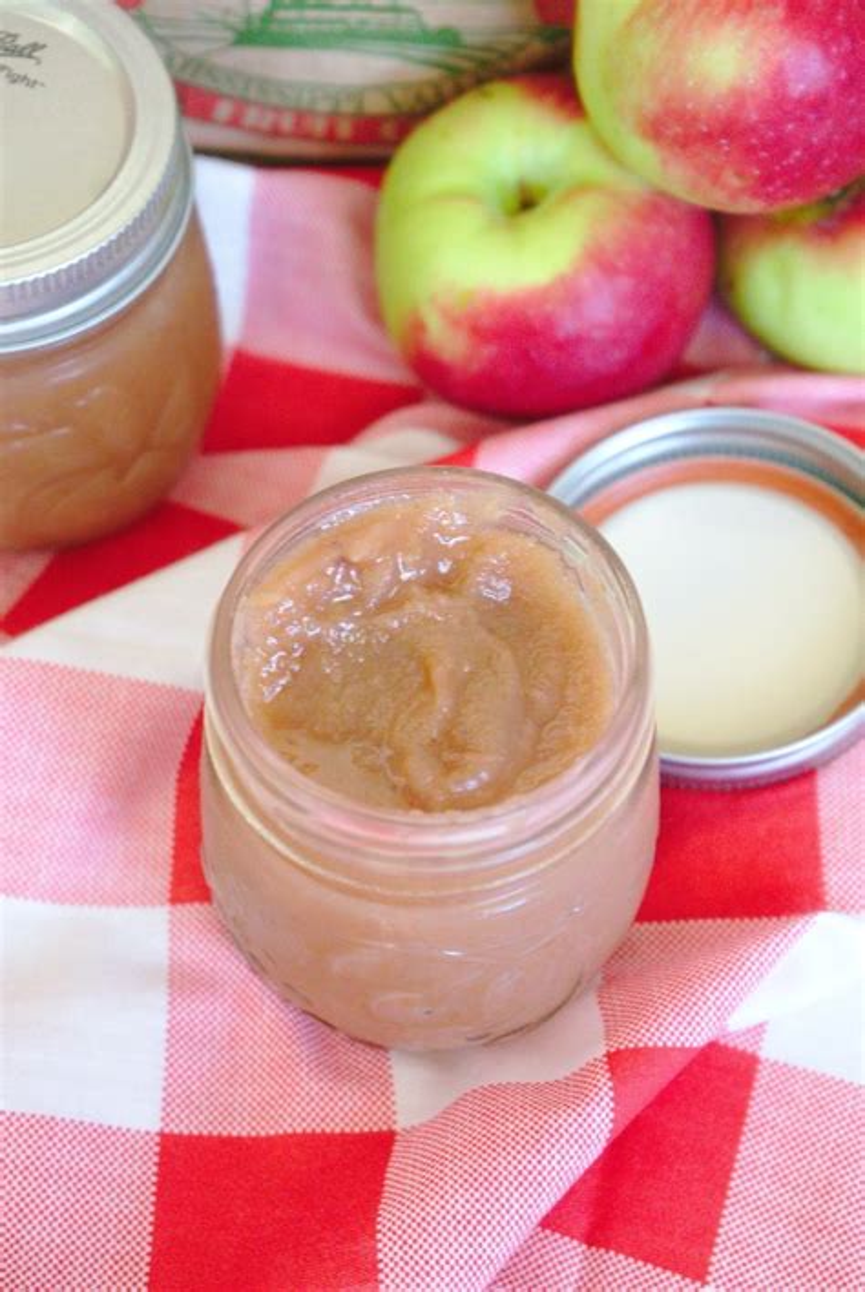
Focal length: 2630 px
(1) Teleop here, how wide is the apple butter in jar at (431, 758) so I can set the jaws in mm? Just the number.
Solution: 82
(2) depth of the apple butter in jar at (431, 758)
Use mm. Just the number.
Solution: 472
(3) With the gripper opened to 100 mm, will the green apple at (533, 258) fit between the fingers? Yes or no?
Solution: Yes.
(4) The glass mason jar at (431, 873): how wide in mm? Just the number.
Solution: 82
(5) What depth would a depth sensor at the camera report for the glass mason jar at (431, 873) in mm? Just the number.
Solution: 458
